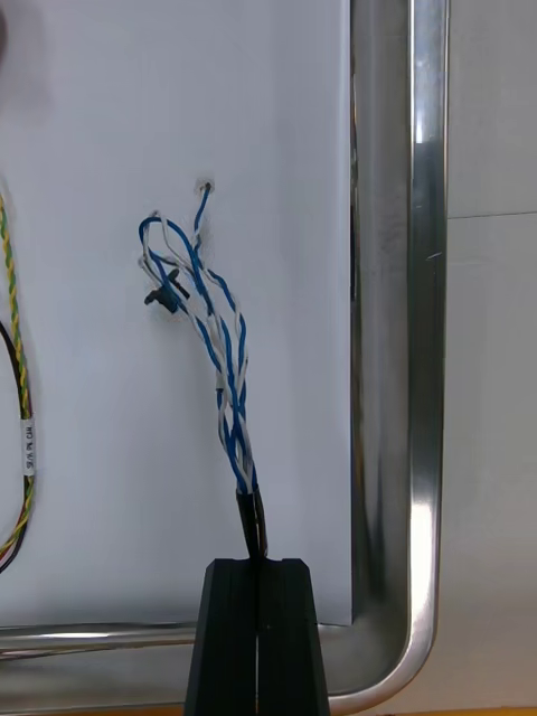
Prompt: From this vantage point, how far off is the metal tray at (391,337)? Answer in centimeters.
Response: Around 14.6 centimeters.

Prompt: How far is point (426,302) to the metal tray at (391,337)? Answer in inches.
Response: Around 0.7 inches.

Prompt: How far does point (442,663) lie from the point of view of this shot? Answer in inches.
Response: Maybe 7.9 inches.

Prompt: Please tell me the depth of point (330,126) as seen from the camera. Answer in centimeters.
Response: 15.1 centimeters.

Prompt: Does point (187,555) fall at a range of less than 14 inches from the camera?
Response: Yes.

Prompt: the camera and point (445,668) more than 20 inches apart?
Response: No.

